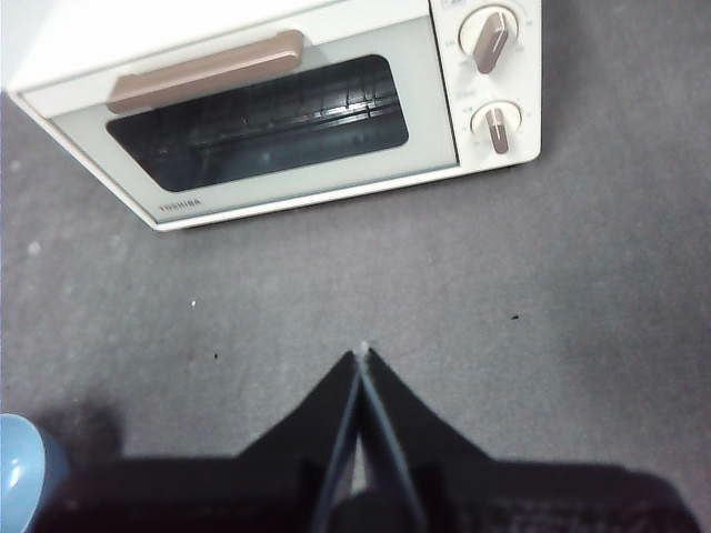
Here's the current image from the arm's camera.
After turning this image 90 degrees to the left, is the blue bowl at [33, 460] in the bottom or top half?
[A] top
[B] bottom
B
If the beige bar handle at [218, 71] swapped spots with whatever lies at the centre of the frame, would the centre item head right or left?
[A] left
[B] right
A
